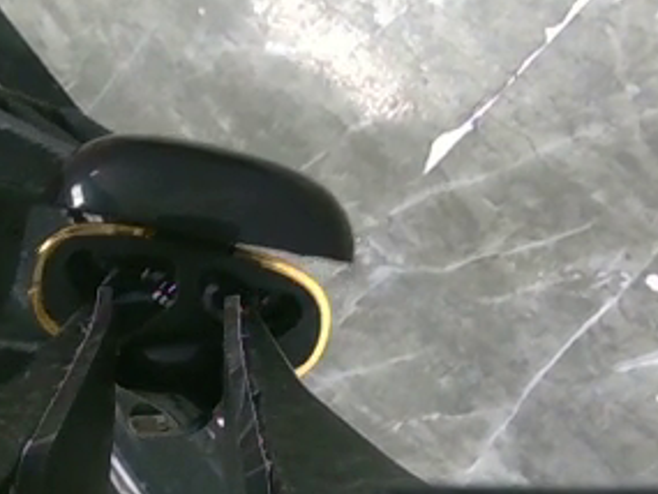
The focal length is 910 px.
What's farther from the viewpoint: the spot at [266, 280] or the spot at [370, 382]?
the spot at [370, 382]
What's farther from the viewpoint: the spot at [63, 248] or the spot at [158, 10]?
the spot at [158, 10]
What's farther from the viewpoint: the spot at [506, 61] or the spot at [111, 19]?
the spot at [111, 19]
